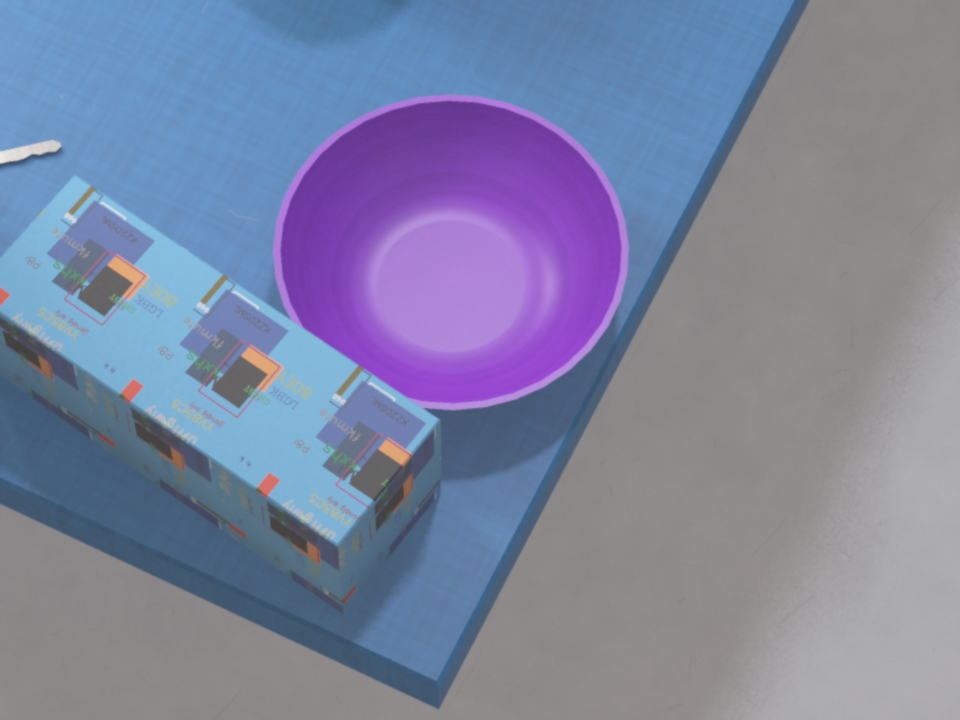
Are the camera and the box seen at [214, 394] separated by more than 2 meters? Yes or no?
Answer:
no
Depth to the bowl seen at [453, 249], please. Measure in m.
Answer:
1.43 meters
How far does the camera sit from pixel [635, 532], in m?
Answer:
2.14 meters
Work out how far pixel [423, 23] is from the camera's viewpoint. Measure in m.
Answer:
1.49 meters
